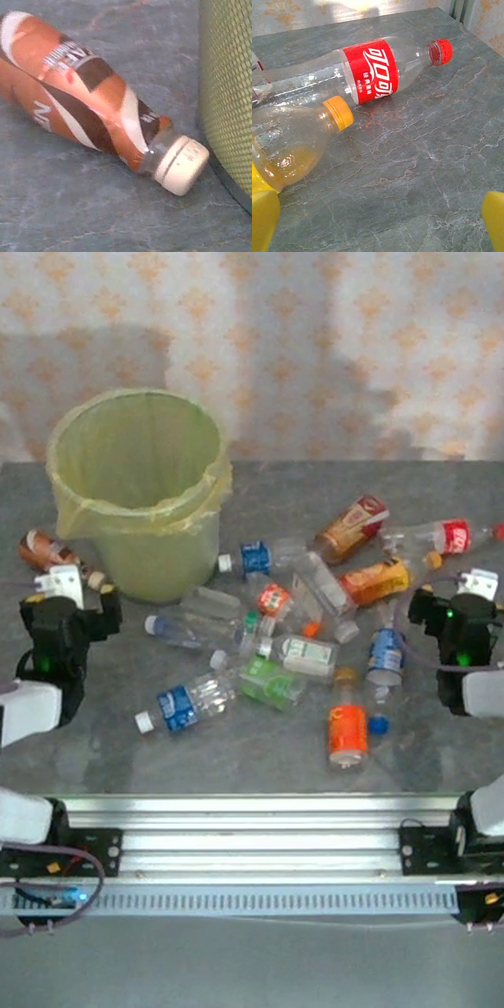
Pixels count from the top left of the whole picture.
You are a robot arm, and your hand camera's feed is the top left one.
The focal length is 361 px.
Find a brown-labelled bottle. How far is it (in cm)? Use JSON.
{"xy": [79, 98], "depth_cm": 20.7}
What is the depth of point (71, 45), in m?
0.23
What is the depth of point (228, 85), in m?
0.17
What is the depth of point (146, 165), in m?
0.20
